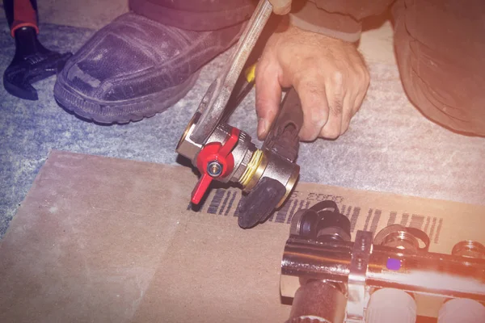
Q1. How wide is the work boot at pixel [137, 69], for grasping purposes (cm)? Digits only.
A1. 10.0

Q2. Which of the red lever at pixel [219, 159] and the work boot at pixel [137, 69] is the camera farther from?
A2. work boot

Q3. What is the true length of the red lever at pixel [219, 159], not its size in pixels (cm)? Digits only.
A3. 7.0

